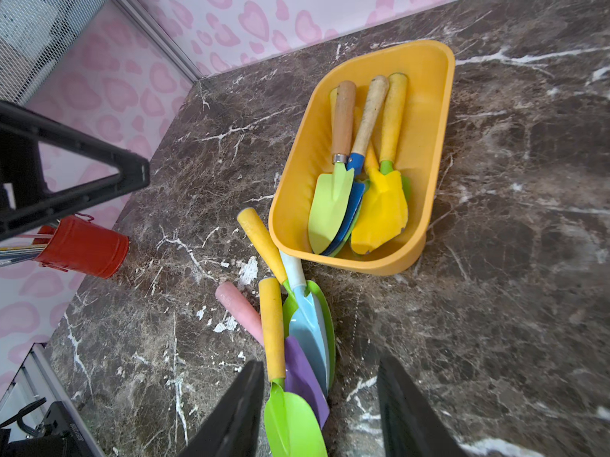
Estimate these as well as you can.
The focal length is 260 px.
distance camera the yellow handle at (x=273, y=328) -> 10.5 in.
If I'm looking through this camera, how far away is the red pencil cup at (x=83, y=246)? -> 19.3 in.
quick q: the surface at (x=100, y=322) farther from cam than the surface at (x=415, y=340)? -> Yes.
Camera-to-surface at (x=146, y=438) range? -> 13.1 in.
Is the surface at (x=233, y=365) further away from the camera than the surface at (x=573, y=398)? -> Yes.
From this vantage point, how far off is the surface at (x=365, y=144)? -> 11.6 in.
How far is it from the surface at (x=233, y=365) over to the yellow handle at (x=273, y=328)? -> 3.4 in.
